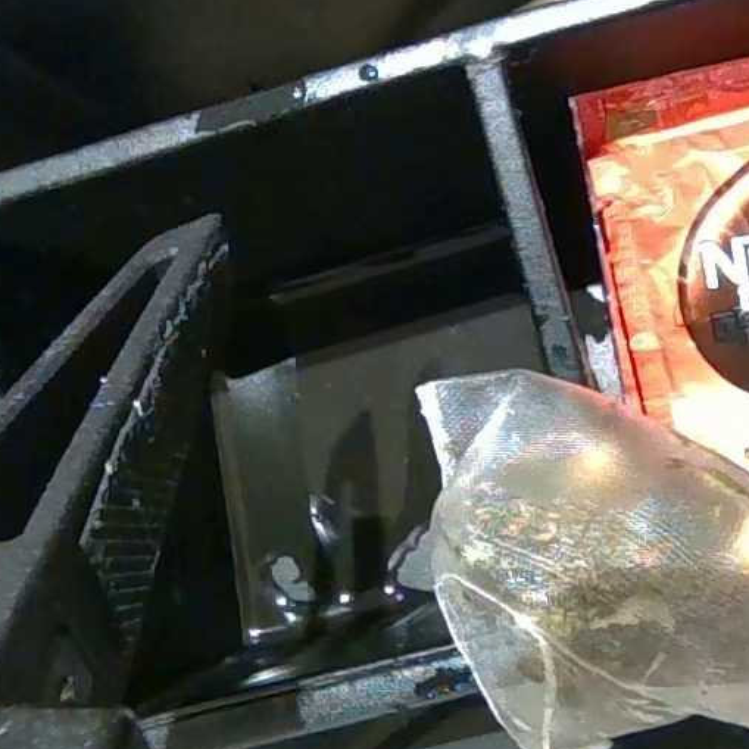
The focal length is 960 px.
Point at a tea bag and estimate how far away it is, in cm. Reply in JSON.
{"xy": [629, 564], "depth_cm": 10.2}
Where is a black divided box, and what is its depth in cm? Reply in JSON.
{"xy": [184, 31], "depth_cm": 15.3}
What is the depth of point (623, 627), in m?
0.101
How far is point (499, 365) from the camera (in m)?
0.186
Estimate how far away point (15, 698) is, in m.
0.063
